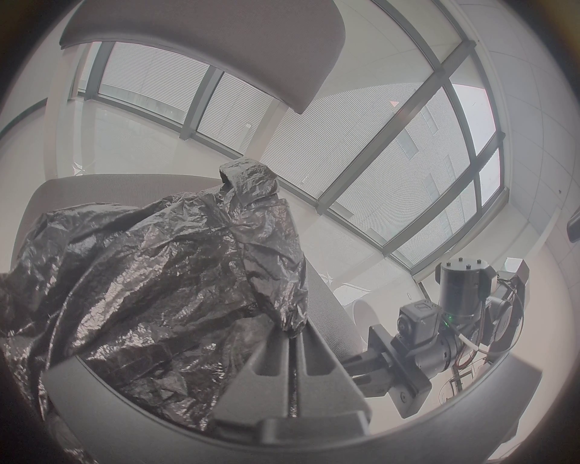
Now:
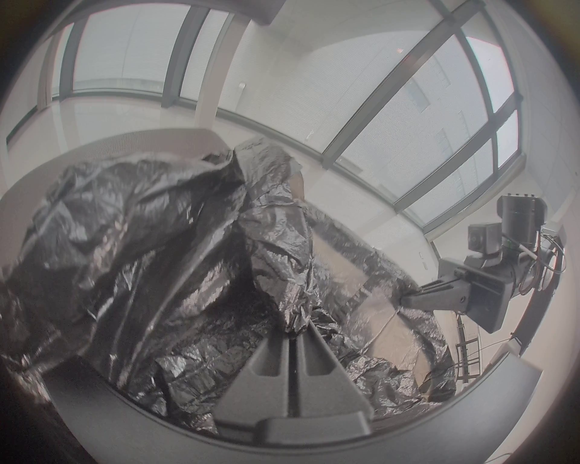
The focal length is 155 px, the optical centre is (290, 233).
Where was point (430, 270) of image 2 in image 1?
hidden
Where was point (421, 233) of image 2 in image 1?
[409, 275]
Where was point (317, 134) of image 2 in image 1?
[313, 179]
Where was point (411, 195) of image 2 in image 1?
[399, 239]
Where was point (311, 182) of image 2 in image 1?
[306, 226]
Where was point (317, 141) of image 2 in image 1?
[314, 187]
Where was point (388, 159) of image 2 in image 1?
[377, 206]
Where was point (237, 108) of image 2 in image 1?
[246, 151]
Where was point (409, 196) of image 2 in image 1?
[397, 239]
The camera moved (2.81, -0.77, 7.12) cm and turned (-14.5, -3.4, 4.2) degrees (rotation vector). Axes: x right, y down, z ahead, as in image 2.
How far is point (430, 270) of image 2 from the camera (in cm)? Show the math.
Same point in image 1: hidden, so can't triangulate
Depth ≈ 179.9 cm
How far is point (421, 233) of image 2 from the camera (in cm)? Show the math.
Same point in image 1: (409, 275)
Lens distortion: too large to triangulate
Depth ≈ 244.6 cm
